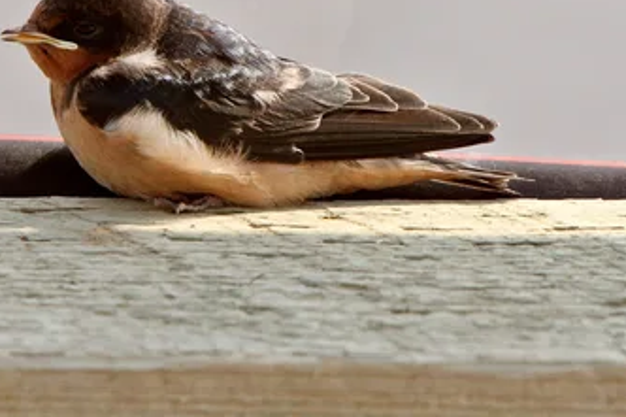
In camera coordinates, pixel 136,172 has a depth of 0.50 meters.
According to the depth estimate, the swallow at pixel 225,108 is 0.53 meters from the camera.
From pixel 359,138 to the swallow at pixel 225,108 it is 0.03 meters.
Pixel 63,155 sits 0.53 meters from the camera.
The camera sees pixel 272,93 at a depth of 0.53 meters.
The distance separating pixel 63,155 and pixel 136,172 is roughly 0.04 meters.
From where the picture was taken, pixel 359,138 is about 0.52 meters away.
